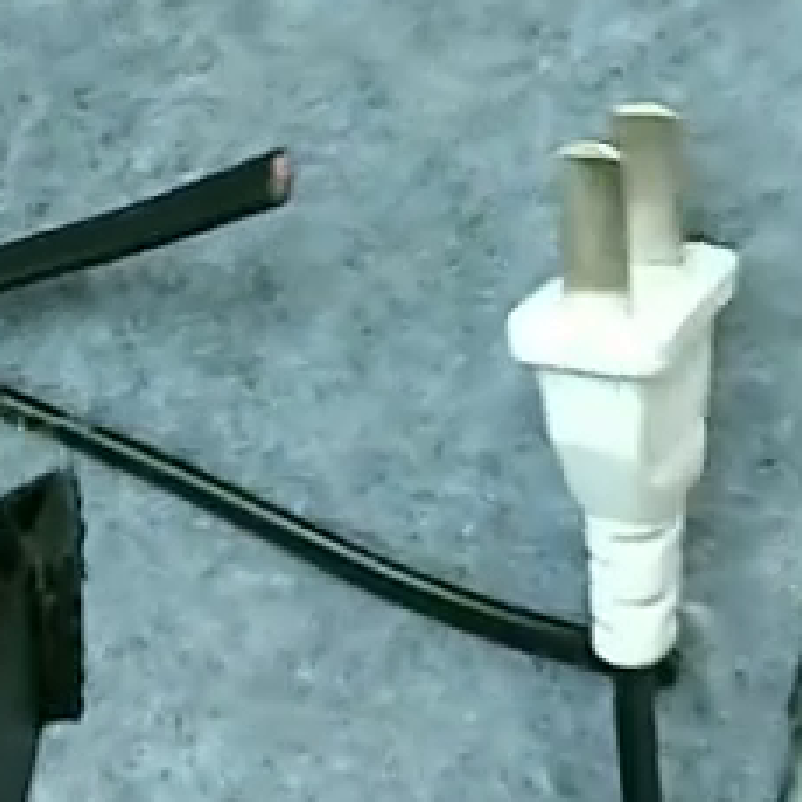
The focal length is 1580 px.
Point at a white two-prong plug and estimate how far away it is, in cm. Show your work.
Pixel: (618, 337)
Endpoints: (529, 368), (705, 397)
Size in the image = √((705 - 529)² + (397 - 368)²) = 178 px
Actual size ≈ 1.8 cm
Depth = focal length · actual size / size in the image = 1580 · 1.8 / 178 = 16.0 cm
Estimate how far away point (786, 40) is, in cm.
14.5
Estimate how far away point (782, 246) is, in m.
0.15
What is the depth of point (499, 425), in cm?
16.3
